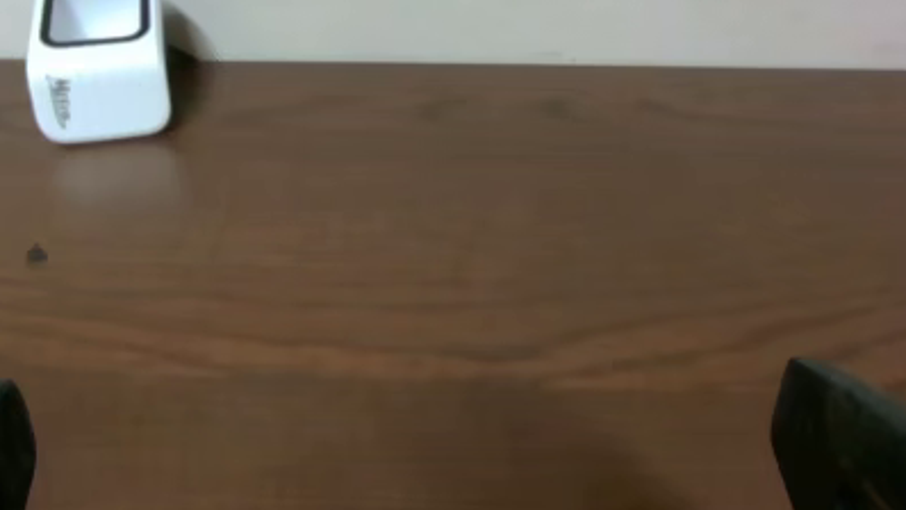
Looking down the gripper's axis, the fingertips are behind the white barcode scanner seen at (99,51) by 15.2 in.
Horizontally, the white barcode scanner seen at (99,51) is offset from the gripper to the left.
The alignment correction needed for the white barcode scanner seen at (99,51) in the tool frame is 7.4 in to the left and 2.3 in down.
